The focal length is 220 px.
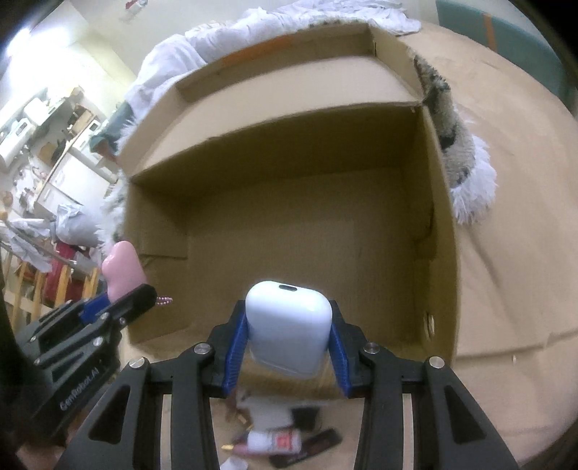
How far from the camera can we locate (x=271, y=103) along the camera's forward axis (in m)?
0.148

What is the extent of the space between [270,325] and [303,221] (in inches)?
5.71

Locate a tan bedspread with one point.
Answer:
[506, 253]

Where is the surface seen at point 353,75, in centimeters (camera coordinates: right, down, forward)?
(5.7, -15.1, 14.2)

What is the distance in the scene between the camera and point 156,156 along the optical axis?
0.590 feet

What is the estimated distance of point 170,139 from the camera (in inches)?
7.51

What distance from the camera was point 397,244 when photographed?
0.193 meters

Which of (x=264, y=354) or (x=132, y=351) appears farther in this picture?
(x=132, y=351)

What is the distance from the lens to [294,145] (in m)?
0.163

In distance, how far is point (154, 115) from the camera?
8.40 inches

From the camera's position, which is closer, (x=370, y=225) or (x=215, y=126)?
(x=215, y=126)

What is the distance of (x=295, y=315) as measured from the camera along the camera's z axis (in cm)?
9.4

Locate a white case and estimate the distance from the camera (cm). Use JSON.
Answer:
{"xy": [289, 325], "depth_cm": 9.6}

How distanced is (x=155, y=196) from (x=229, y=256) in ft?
0.384

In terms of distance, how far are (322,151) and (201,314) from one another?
0.232 m

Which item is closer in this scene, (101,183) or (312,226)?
(312,226)

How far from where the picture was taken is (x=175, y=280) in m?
0.253

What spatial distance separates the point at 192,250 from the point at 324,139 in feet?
0.701

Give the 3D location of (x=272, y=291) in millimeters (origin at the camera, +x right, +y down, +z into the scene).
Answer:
(-7, 19, 100)
